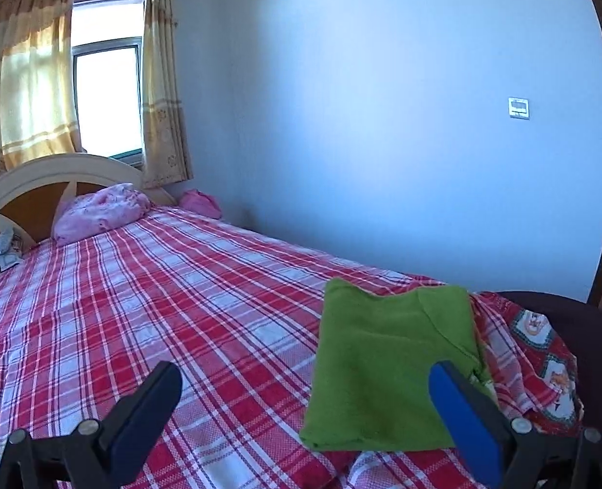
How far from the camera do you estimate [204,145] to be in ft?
7.033

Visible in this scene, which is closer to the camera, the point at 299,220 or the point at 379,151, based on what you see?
the point at 379,151

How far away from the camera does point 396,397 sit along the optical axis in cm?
25.2

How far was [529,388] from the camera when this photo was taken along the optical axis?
27.0 centimetres

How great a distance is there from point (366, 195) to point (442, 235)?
0.473 metres

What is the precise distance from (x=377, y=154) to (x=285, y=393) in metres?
1.363

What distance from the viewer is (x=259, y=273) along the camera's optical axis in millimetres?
659

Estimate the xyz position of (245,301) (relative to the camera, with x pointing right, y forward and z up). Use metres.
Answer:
(-0.104, 0.535, -0.105)

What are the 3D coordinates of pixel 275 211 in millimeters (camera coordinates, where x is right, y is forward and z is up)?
(-193, 2236, 254)

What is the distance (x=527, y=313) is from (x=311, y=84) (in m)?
1.657

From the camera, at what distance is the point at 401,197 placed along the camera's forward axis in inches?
56.08

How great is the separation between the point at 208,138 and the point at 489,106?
193.5 cm

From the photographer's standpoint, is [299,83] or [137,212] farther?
[299,83]

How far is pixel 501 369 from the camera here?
0.309 metres

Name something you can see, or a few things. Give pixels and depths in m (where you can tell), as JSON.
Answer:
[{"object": "red-and-white plaid bedspread", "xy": [157, 316], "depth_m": 0.522}, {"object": "green garment", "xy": [390, 374], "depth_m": 0.273}, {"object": "headboard", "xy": [40, 180]}]

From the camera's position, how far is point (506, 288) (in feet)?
3.648

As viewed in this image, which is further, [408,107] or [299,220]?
[299,220]

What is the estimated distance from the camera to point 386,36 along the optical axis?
115.1 centimetres
